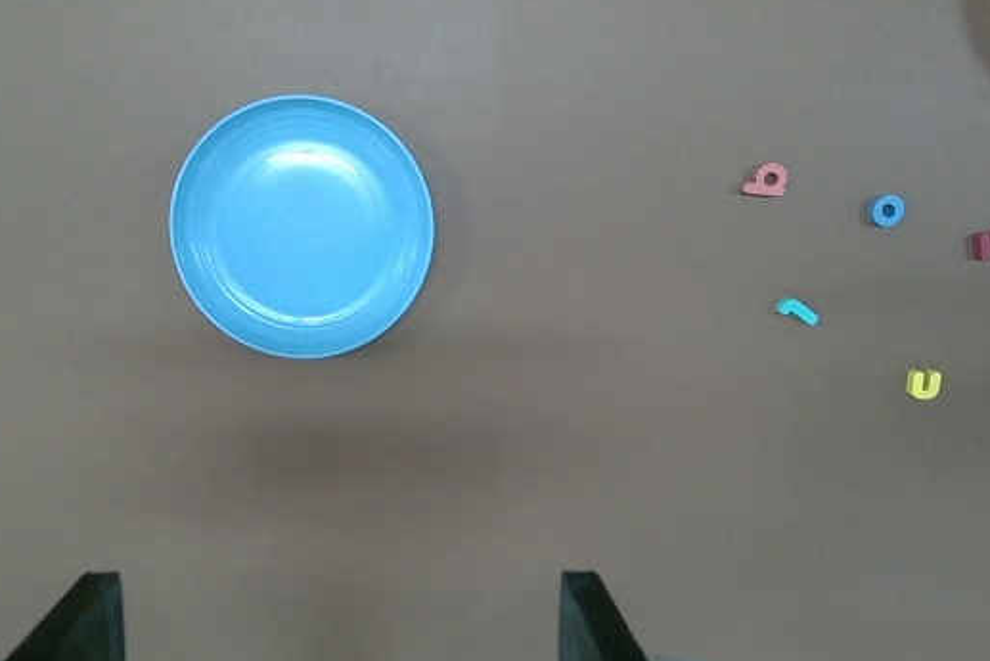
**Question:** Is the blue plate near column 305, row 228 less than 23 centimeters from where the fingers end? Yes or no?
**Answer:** no

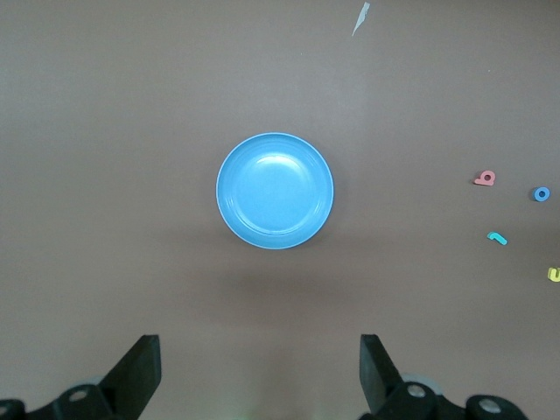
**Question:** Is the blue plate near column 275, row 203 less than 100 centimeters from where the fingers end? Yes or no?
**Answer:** yes

